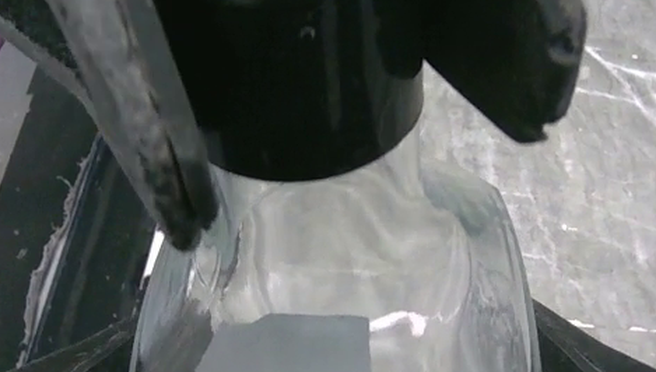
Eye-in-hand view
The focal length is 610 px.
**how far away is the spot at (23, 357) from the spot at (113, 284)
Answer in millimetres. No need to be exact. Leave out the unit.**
58

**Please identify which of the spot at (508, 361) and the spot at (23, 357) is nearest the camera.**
spot at (508, 361)

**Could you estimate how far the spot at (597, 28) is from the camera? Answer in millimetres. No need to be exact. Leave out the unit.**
346

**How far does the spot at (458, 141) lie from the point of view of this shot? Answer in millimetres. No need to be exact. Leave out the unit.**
332

